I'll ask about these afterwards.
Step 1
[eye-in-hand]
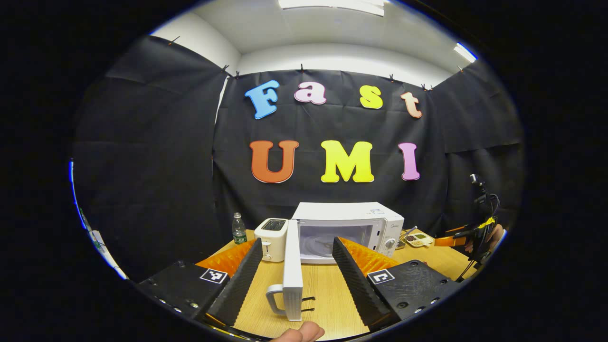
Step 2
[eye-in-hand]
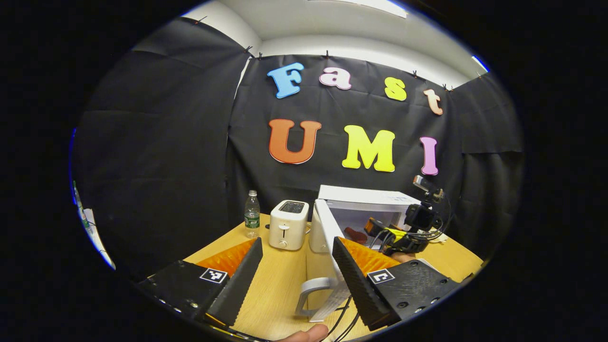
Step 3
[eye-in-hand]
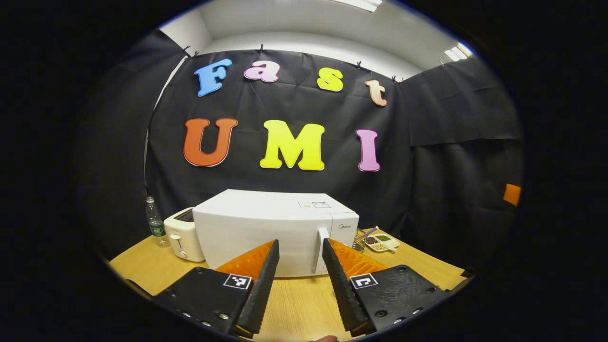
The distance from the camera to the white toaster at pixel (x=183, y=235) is 0.289 m.
